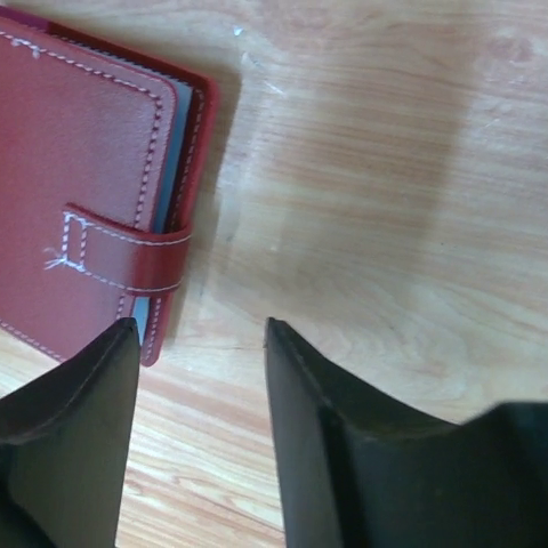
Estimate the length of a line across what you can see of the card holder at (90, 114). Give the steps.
Actual size ≈ 10.6 cm
Edges: (37, 348), (97, 38)
Size in pixels = √((97 - 37)² + (348 - 38)²) = 316 px
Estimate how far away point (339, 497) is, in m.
0.068
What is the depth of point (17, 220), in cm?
15.6
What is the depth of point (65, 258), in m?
0.153
